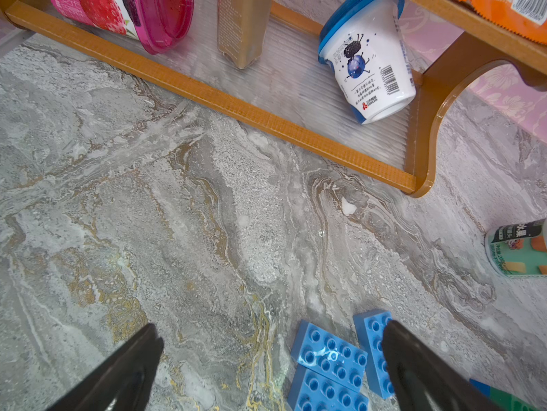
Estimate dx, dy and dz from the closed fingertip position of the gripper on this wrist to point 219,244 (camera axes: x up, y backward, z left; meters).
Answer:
(0.014, -0.129, 0.052)

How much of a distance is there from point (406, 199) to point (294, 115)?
0.581ft

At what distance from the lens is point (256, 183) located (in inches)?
9.95

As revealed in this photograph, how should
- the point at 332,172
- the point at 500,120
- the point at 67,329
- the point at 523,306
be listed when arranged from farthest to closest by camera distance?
the point at 500,120
the point at 523,306
the point at 332,172
the point at 67,329

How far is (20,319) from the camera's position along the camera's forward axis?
0.568 ft

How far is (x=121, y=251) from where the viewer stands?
0.663 feet

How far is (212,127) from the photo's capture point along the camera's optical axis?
25.7 centimetres

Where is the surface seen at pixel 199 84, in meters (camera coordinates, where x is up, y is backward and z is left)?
(0.125, -0.251, 0.082)

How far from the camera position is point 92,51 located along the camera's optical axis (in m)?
0.233

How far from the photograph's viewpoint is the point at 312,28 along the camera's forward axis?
32.1 cm

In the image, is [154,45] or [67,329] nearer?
[67,329]

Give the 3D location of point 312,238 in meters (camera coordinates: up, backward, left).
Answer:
(-0.034, -0.253, -0.043)

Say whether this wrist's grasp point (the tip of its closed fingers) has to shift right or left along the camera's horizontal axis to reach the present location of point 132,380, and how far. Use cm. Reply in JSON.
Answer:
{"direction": "left", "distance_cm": 4.8}

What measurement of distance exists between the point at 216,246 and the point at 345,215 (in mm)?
150

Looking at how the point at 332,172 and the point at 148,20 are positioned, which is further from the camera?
the point at 332,172

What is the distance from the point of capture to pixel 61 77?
8.98 inches

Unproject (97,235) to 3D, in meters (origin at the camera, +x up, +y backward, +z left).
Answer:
(-0.024, -0.201, 0.154)

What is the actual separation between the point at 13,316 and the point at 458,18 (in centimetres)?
38.0

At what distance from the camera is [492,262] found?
304 millimetres

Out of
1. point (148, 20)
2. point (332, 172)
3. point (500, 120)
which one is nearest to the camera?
point (148, 20)

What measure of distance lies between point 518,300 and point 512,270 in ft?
0.160

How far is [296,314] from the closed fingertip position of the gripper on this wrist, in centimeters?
14.2

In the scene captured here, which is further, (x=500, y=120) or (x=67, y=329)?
(x=500, y=120)

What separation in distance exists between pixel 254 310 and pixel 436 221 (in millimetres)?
259

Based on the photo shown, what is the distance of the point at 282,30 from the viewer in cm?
32.0

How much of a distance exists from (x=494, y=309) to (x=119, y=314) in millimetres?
418

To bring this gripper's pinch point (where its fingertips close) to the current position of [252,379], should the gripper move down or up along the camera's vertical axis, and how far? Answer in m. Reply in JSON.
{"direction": "down", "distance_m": 0.093}
